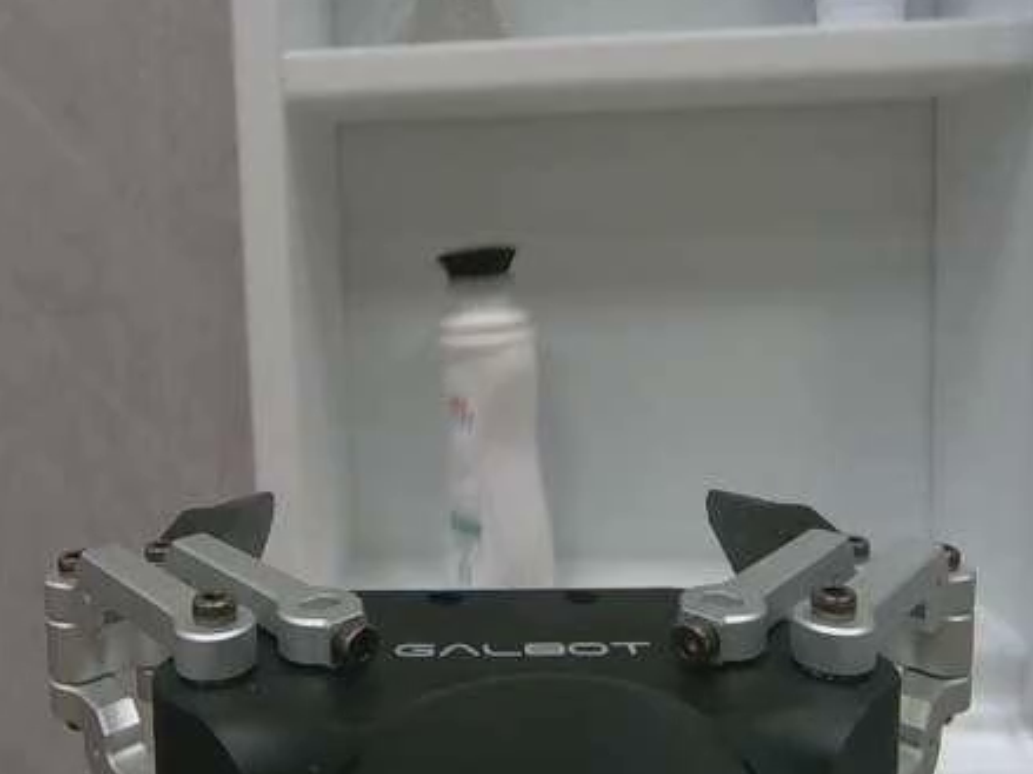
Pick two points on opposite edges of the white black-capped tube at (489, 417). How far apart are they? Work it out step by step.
Real span: about 3.5 cm
Edges: (451, 421), (537, 413)
Span in the image = sqrt((537 - 451)^2 + (421 - 413)^2) = 86 px
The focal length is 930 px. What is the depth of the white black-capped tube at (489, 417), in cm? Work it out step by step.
Distance from the camera = focal length * real span / span in the image = 930 * 3.5 / 86 = 37.8 cm
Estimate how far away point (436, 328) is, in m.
0.436
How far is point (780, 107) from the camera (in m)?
0.412
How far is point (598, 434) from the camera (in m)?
0.431
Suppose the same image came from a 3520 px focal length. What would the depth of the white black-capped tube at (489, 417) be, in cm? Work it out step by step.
Distance from the camera = focal length * real span / span in the image = 3520 * 3.5 / 86 = 143.3 cm
